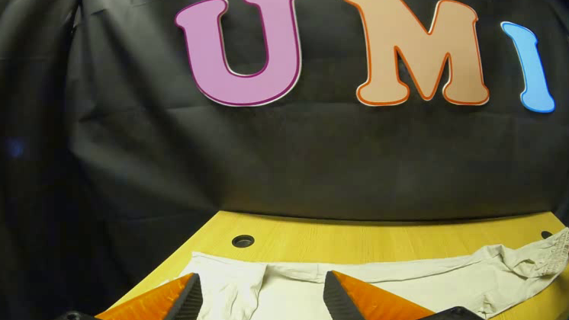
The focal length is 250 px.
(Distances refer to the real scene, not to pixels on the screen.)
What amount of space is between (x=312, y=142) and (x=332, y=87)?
13.9 centimetres

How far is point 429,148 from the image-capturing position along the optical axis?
45.0cm

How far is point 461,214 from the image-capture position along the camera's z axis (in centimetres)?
48.5

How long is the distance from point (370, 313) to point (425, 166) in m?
0.468

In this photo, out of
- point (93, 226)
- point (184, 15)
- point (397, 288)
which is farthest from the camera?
point (93, 226)

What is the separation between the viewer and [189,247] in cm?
51.0

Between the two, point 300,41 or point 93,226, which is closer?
point 300,41

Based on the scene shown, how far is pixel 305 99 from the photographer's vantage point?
0.472 m

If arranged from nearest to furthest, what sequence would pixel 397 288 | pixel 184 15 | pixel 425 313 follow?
pixel 425 313 → pixel 397 288 → pixel 184 15

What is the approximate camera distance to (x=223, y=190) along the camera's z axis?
0.620m

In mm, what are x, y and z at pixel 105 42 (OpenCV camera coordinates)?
(-478, -384, 464)

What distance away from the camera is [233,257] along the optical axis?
477mm

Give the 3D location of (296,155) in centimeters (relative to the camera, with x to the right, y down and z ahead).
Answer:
(2.6, -1.1, 53.2)

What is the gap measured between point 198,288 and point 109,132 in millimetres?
623

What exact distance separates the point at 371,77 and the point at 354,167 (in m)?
0.215

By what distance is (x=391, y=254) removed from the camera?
0.439m

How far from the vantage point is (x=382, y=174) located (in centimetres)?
49.9

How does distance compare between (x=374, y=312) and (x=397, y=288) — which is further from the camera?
(x=397, y=288)

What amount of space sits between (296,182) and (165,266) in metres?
0.368

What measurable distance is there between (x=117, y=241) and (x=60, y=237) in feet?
0.667

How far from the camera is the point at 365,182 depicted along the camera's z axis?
0.518m

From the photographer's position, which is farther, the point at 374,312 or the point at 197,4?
the point at 197,4

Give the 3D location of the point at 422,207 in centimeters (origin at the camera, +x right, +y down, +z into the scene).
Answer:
(33.3, 12.3, 50.6)
